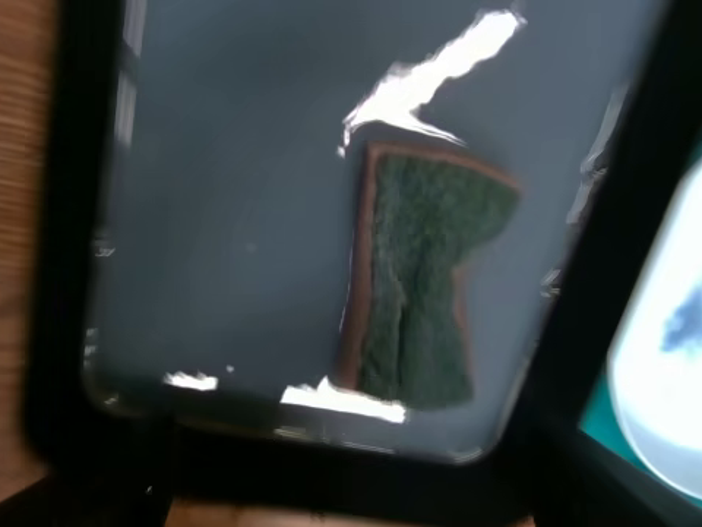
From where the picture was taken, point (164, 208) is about 6.6 inches away.
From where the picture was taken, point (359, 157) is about 6.6 inches away.
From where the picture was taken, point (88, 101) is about 5.9 inches away.
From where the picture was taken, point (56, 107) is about 5.6 inches away.
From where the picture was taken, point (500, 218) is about 7.0 inches away.
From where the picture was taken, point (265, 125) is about 6.4 inches away.
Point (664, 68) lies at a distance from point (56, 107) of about 7.9 inches.
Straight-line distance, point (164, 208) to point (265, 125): 1.8 inches.
